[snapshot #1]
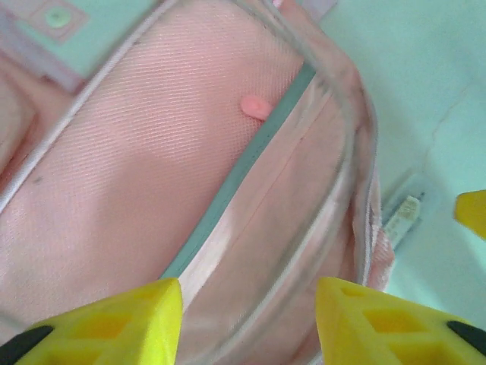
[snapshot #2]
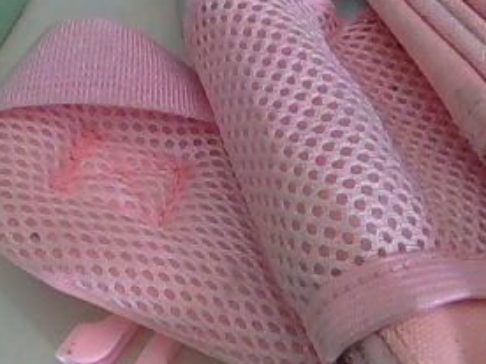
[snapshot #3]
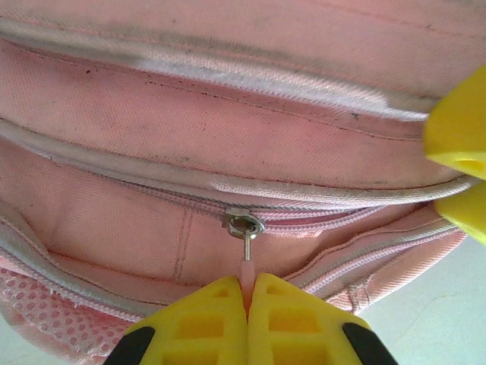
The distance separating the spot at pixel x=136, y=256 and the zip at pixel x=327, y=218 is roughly 0.076 m.
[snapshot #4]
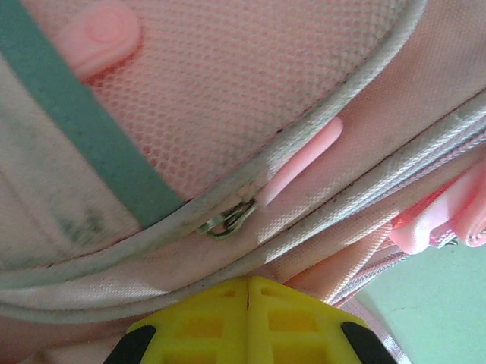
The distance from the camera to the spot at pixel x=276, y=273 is 0.094 m.
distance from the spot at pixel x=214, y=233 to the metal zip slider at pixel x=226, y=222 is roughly 0.005 m
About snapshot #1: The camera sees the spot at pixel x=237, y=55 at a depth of 0.199 m.
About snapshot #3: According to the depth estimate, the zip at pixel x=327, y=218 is 0.112 m from the camera.
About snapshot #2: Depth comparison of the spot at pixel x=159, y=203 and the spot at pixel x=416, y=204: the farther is the spot at pixel x=159, y=203.
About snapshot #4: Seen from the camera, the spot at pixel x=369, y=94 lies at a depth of 0.082 m.
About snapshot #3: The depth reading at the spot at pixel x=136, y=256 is 0.119 m.
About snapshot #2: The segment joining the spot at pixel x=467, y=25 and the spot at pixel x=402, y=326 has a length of 0.076 m.
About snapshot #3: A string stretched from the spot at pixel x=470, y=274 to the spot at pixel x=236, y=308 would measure 0.206 m.
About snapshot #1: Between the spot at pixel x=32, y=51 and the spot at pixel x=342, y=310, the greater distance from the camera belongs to the spot at pixel x=32, y=51.
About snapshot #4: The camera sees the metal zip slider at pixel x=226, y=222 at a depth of 0.078 m.
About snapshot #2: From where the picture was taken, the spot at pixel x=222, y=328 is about 0.140 m away.
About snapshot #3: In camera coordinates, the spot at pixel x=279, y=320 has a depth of 0.071 m.
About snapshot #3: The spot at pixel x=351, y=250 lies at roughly 0.116 m from the camera.
